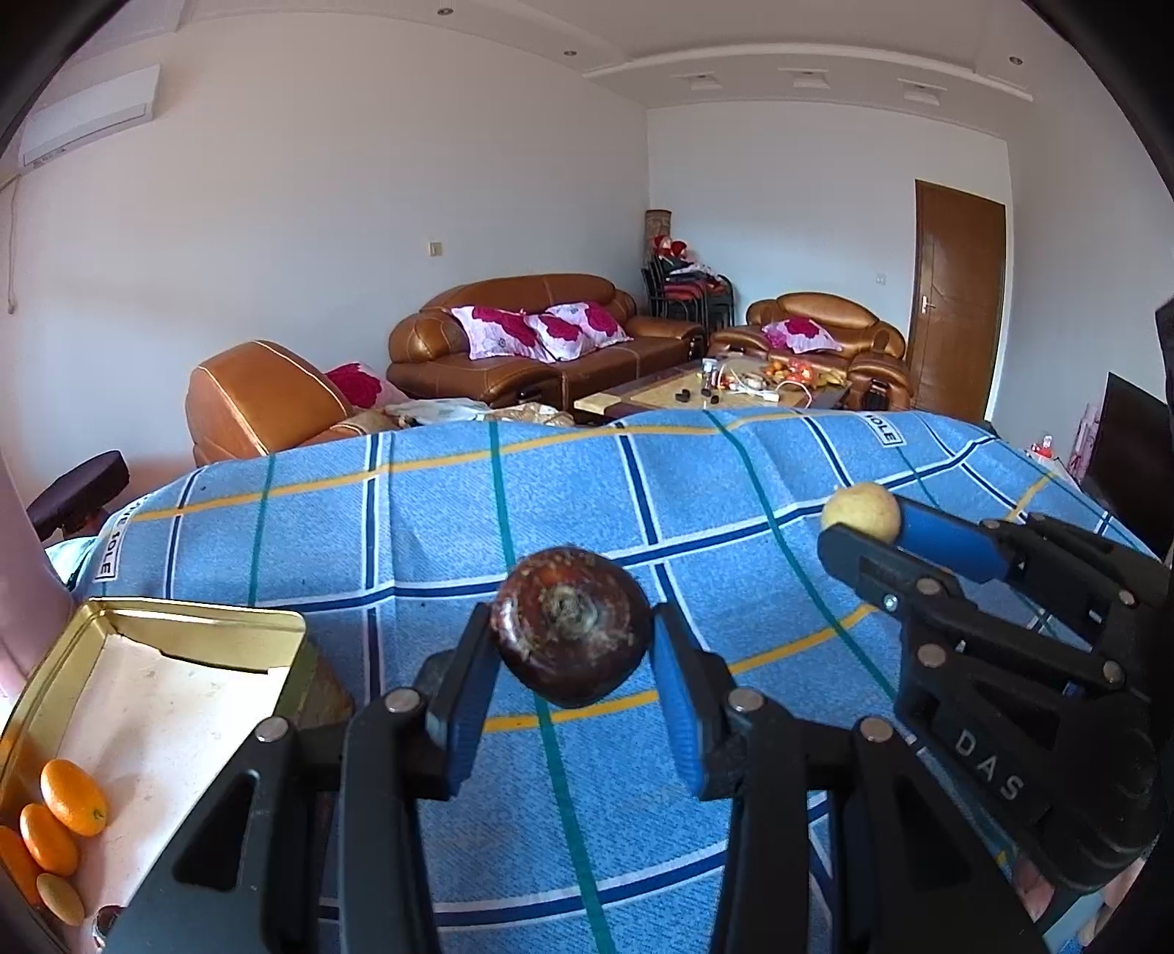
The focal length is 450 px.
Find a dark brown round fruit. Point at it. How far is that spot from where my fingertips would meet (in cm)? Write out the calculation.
Where the fingertips would meet: pixel (573, 618), depth ~ 13.1 cm
Dark brown round fruit: pixel (572, 624), depth ~ 10.3 cm
Forward = object depth - fingertip depth = 10.3 - 13.1 = -2.8 cm
Right of the fingertips ~ 0.0 cm
Down from the fingertips ~ -0.6 cm
Total distance = sqrt(forward**2 + right**2 + down**2) = sqrt((-2.8)**2 + 0.0**2 + (-0.6)**2) = 2.9 cm
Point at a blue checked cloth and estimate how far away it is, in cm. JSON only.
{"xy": [513, 498], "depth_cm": 24.8}
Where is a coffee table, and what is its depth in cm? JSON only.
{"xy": [662, 394], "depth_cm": 161.2}
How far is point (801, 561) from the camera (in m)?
0.236
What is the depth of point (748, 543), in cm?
24.5
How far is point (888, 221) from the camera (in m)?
2.544
